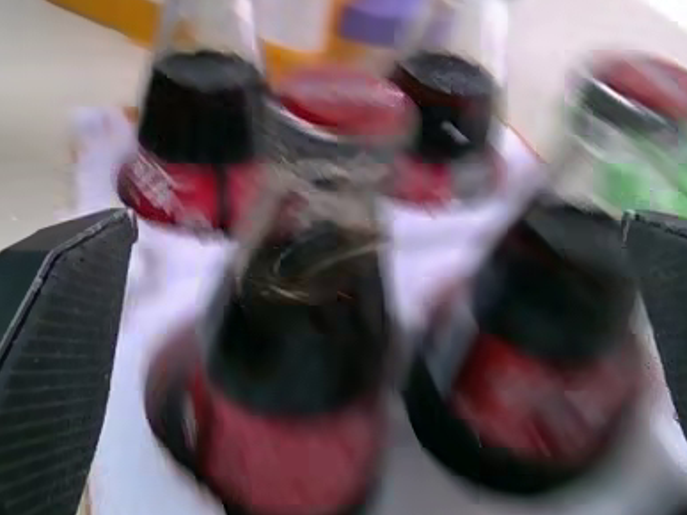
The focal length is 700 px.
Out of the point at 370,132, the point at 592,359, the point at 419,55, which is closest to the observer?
the point at 370,132

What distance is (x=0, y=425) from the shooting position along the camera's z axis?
0.195 feet

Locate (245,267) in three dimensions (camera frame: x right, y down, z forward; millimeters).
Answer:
(-22, 2, 158)

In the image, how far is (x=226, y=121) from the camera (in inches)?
9.06

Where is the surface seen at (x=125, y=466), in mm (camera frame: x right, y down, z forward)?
(-55, 52, 176)

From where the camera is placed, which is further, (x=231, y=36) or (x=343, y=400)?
(x=231, y=36)

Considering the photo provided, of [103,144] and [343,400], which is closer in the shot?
[343,400]

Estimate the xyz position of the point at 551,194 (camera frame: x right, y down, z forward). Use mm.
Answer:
(52, -16, 180)

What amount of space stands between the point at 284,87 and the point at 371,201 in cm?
3.0

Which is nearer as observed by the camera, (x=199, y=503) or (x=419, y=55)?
(x=199, y=503)

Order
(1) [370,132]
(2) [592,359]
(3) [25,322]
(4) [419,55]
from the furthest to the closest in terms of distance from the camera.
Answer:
(4) [419,55]
(2) [592,359]
(1) [370,132]
(3) [25,322]

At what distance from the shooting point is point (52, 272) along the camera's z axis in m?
0.071

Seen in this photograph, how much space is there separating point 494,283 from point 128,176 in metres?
0.133

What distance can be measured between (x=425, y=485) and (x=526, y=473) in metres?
0.029

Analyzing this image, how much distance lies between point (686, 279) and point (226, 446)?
0.380 feet

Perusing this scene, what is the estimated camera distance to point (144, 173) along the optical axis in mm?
238

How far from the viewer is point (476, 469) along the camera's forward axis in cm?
21.2

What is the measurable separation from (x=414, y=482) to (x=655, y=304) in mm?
133

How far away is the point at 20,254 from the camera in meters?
0.073

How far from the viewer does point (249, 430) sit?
0.168 meters

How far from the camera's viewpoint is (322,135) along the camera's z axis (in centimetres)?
13.6

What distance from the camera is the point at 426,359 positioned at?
0.701ft

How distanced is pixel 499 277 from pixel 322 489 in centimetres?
7.0
